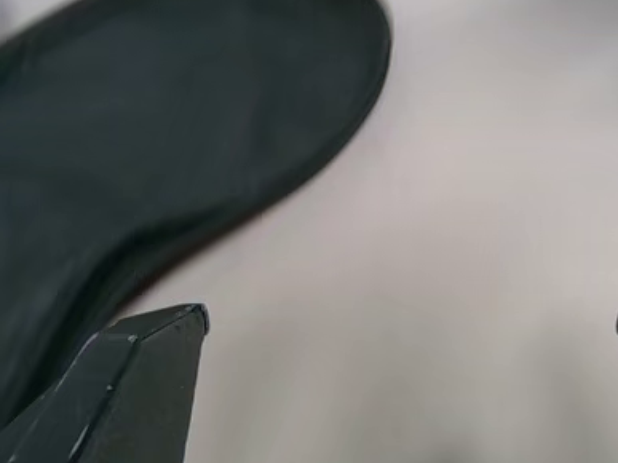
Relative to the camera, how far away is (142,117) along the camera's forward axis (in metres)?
0.245

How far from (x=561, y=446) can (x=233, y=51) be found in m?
0.199

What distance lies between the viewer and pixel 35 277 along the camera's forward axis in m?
0.194

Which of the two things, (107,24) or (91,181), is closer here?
(91,181)

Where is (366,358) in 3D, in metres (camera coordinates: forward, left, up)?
(0.156, -0.014, -0.032)

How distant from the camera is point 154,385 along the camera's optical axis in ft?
0.257

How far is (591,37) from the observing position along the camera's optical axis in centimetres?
23.0

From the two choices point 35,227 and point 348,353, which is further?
point 35,227

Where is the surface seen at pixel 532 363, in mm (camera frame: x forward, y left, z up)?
(142, -52, -31)

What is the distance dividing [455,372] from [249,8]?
19.7cm

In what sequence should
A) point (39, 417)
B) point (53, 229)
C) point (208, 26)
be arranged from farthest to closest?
point (208, 26) > point (53, 229) > point (39, 417)

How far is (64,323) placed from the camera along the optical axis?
0.180 m

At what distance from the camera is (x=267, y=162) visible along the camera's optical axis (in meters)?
0.214

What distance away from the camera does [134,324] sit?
85 mm

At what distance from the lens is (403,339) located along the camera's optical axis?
159mm

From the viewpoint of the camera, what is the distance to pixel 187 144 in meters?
0.229

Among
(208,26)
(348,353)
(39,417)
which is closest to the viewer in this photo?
(39,417)

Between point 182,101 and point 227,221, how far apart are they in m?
0.071

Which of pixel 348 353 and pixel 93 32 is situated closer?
pixel 348 353

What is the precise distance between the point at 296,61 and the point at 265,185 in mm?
69

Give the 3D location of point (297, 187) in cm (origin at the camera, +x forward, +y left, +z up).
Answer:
(20.9, 0.3, 1.4)

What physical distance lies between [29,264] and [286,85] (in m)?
0.109
